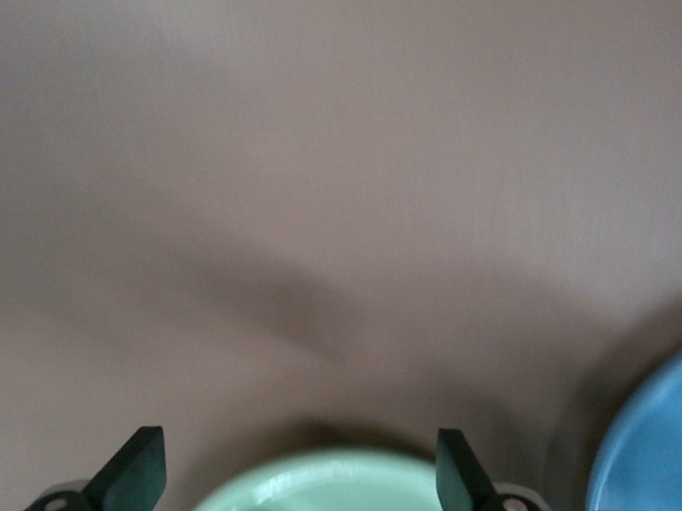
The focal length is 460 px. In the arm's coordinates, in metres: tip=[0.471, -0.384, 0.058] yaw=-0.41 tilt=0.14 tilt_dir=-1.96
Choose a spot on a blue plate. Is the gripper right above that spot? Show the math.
Blue plate: at (651, 465)
Where the gripper would land: (308, 373)
Gap right in the image ≈ 0.172 m
Gap up in the image ≈ -0.050 m
Image right, in the arm's axes = (cos(yaw), sin(yaw)) = (cos(-0.41), sin(-0.41)) = (0.917, -0.399)
Image up, in the arm's axes = (-sin(yaw), cos(yaw)) = (0.399, 0.917)
Move = gap right × image right + gap up × image up = 0.172 × (0.917, -0.399) + (-0.050) × (0.399, 0.917) = (0.138, -0.114) m
Target = tip + move = (0.471, -0.384) + (0.138, -0.114) = (0.609, -0.498) m
Distance to move = √(0.138² + (-0.114)²) = 0.179 m
Lined up (within 0.02 m)? 0.179 ≥ 0.02, so no
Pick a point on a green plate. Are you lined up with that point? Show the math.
Green plate: at (343, 504)
Where the gripper would land: (308, 373)
Gap right in the image ≈ 0.017 m
Gap up in the image ≈ -0.073 m
Image right, in the arm's axes = (cos(yaw), sin(yaw)) = (cos(-0.41), sin(-0.41)) = (0.917, -0.399)
Image up, in the arm's axes = (-sin(yaw), cos(yaw)) = (0.399, 0.917)
Move = gap right × image right + gap up × image up = 0.017 × (0.917, -0.399) + (-0.073) × (0.399, 0.917) = (-0.014, -0.074) m
Target = tip + move = (0.471, -0.384) + (-0.014, -0.074) = (0.457, -0.458) m
Distance to move = √((-0.014)² + (-0.074)²) = 0.075 m
Lined up (within 0.02 m)? 0.075 ≥ 0.02, so no
